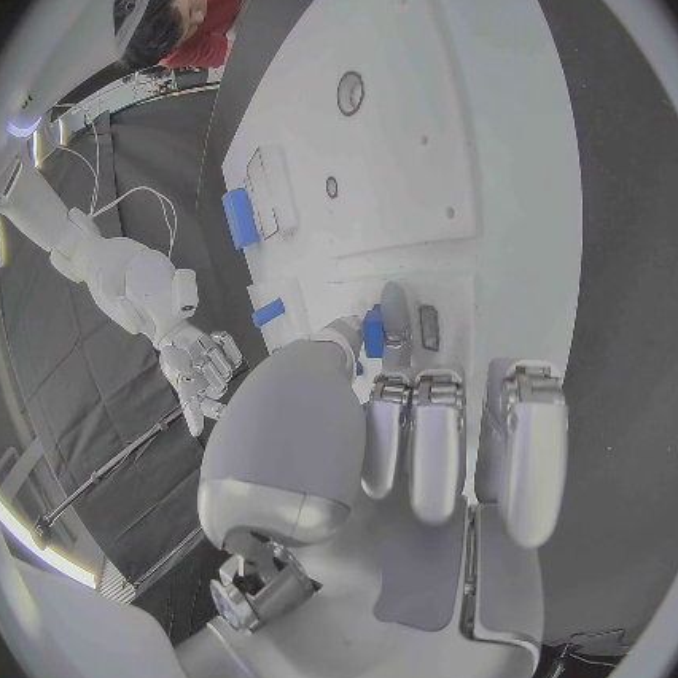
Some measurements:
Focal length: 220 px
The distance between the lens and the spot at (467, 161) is 74 millimetres.
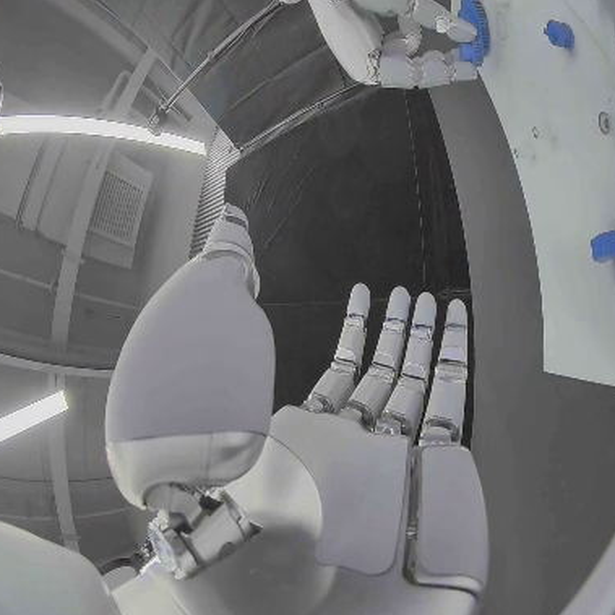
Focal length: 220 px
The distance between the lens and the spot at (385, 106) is 772 millimetres.
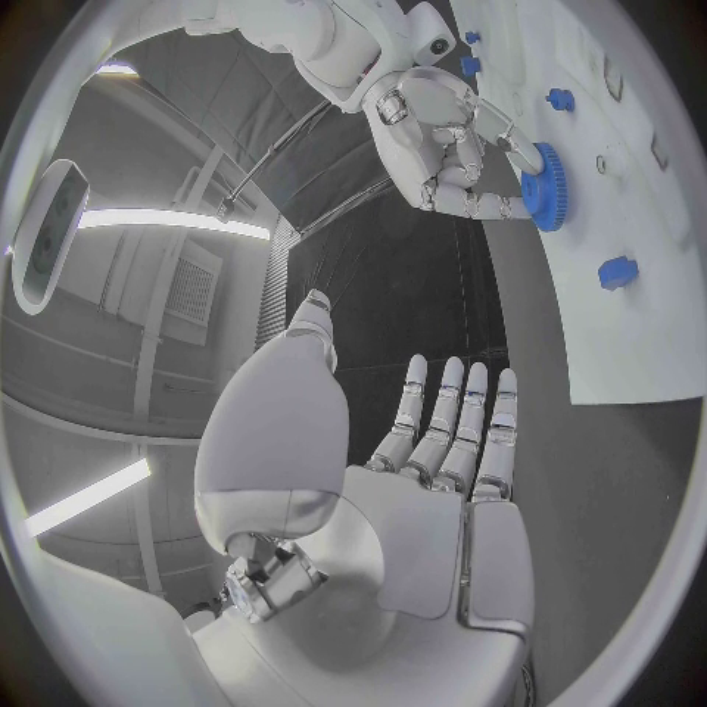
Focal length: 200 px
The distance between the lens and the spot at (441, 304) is 762 millimetres.
